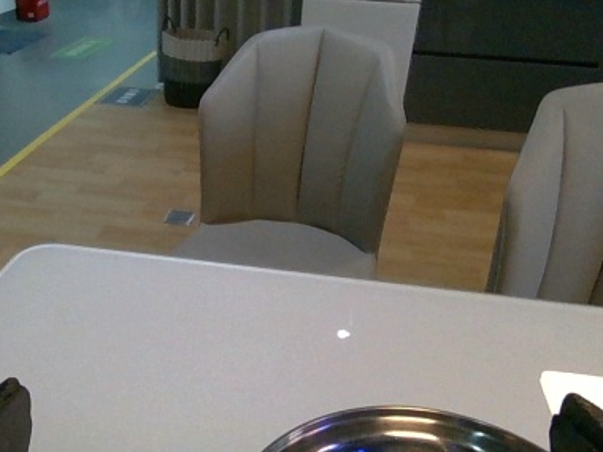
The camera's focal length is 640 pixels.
**How far does the hand have to reach forward to get level with the pot located at (407, 432)? (Unit: centimetres)**
Around 21.0 centimeters.

**I need to line up with the pot located at (407, 432). How far sideways? (Unit: centimetres)**
Right 9.9 centimeters.

